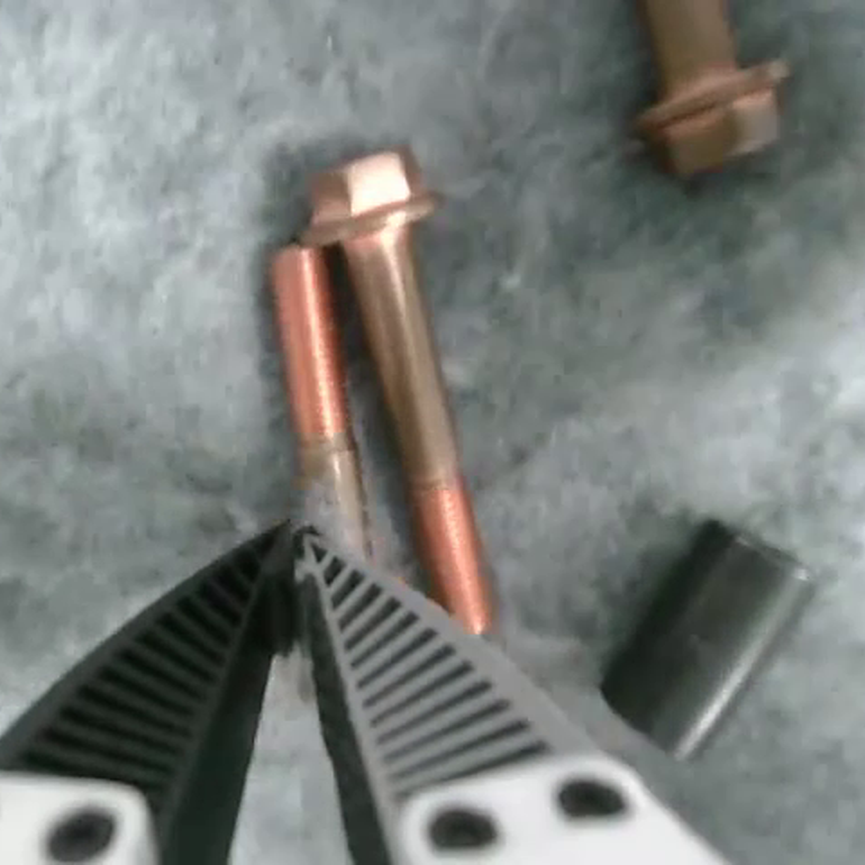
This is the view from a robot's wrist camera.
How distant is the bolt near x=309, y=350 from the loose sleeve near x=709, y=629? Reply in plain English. The Euclidean distance from the loose sleeve near x=709, y=629 to the bolt near x=309, y=350 measures 7.4 centimetres.
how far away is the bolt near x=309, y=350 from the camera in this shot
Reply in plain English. The depth of the bolt near x=309, y=350 is 11.9 centimetres.
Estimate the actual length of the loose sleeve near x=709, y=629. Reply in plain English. Based on the photo, the length of the loose sleeve near x=709, y=629 is estimated at 3.4 centimetres.
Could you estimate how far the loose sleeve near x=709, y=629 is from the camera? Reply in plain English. From the lens, the loose sleeve near x=709, y=629 is about 12.4 centimetres away.
